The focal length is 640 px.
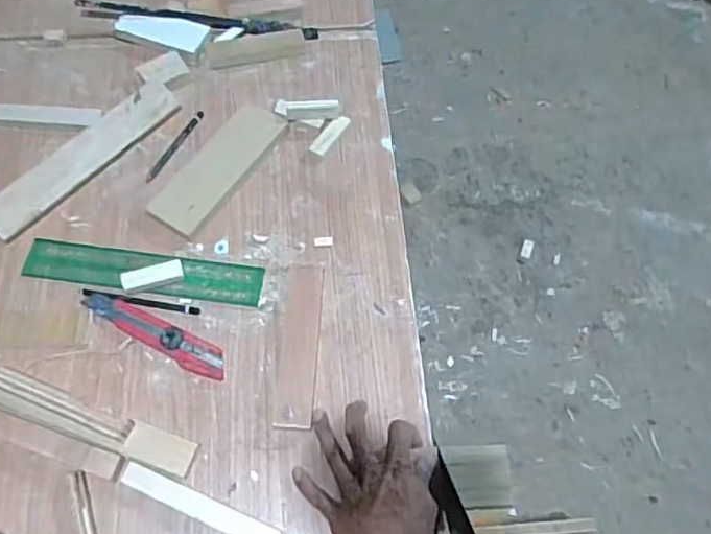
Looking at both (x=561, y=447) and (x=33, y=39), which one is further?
(x=561, y=447)

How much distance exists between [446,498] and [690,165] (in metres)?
1.517

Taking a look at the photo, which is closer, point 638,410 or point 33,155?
point 33,155

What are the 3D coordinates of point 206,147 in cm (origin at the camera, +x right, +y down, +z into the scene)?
(-17.8, -14.2, 75.2)

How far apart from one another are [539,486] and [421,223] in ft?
2.086

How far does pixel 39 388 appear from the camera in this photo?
23.02 inches

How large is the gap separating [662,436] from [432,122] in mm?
932

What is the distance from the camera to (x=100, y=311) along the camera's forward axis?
0.641m

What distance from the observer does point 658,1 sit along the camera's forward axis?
207.6 cm

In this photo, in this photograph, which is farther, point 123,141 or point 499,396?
point 499,396

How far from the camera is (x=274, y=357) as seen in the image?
639mm

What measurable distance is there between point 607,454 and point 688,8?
4.840 feet

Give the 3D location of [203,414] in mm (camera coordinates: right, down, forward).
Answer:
(-147, 141, 614)

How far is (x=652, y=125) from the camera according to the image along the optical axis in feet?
5.944

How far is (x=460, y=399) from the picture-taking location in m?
1.411

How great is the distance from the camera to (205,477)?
23.10 inches

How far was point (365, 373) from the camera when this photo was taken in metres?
0.643

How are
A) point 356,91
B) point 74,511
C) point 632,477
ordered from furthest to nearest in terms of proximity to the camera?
1. point 632,477
2. point 356,91
3. point 74,511

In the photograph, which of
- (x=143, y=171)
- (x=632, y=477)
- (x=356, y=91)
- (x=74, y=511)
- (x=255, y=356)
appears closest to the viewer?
(x=74, y=511)

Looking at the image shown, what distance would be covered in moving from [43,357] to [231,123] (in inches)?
13.35

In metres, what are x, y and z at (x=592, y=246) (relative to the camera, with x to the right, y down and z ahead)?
(0.579, -0.052, 1.614)

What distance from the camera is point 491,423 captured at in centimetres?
138.4

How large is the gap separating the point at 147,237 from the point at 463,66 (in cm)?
141.4
